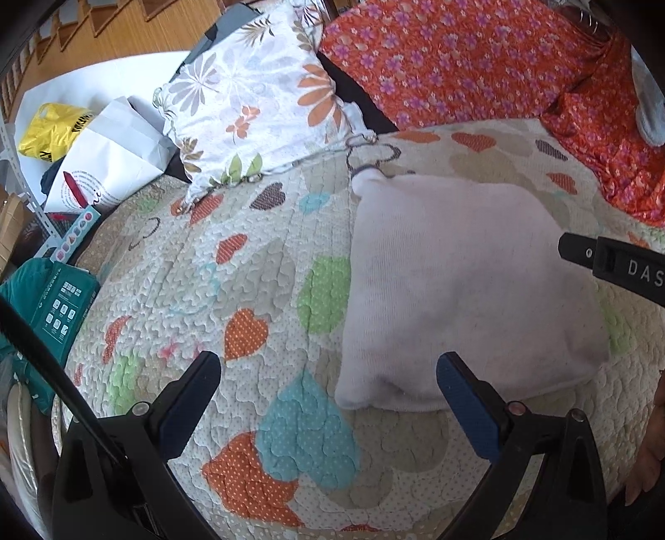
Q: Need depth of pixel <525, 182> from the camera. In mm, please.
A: 276 mm
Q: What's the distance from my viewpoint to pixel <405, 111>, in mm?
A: 473 mm
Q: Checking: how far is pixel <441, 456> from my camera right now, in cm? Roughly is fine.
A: 13 cm
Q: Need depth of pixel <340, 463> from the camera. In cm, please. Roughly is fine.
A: 14 cm
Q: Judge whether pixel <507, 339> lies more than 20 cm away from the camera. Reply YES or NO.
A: NO
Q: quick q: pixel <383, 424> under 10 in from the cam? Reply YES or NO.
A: YES
